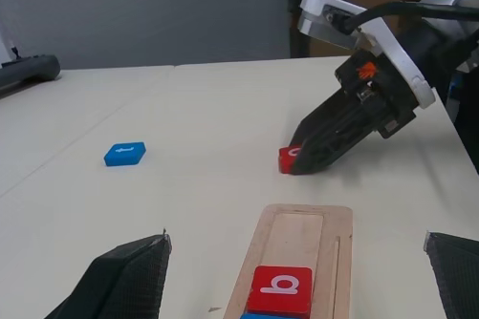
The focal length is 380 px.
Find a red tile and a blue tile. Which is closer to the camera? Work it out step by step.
Red tile: pixel (289, 159), depth ≈ 28.6 cm
Blue tile: pixel (125, 152), depth ≈ 32.7 cm
Comparison: 28.6 < 32.7
Closer: red tile
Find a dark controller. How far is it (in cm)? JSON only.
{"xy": [6, 77], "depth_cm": 54.9}
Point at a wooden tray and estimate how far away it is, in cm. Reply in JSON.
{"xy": [293, 238], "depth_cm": 21.8}
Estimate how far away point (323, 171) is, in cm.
29.0
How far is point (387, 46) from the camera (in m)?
0.240
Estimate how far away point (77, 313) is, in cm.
6.5
